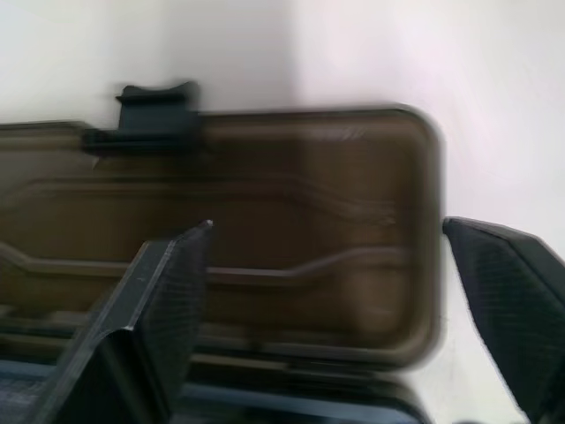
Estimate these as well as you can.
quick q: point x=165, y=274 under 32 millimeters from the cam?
no

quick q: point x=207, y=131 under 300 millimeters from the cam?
yes

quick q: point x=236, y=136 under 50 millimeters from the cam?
no

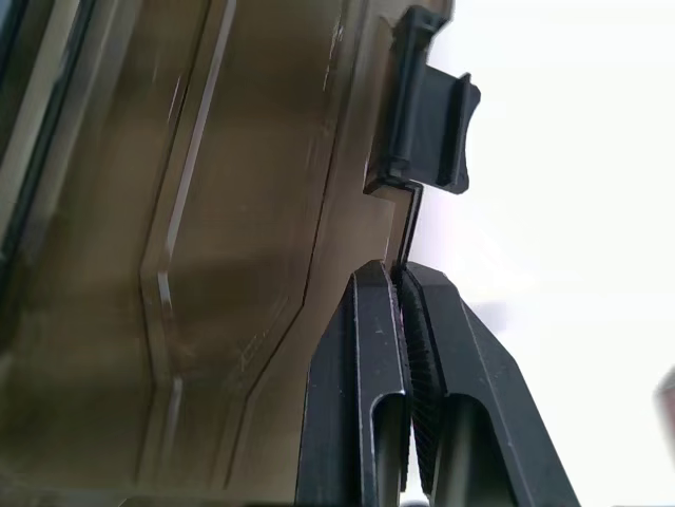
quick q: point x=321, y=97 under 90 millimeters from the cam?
no

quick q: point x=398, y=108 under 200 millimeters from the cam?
yes

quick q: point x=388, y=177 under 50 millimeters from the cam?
no

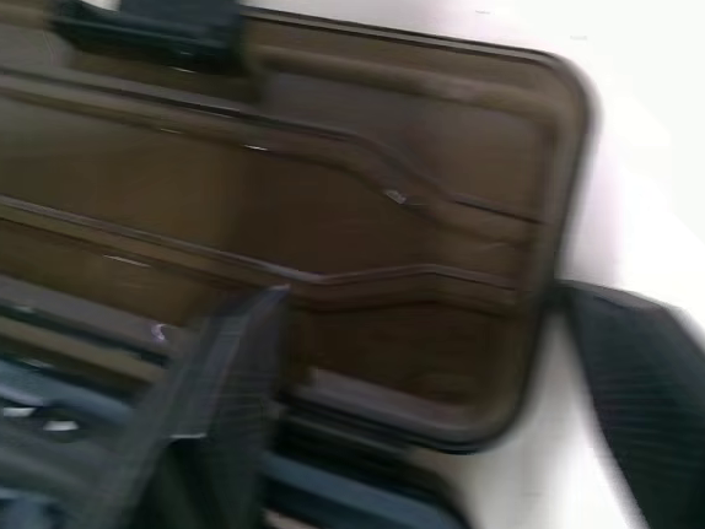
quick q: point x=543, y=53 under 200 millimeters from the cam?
yes

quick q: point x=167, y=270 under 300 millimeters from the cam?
yes

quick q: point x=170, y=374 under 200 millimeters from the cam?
yes

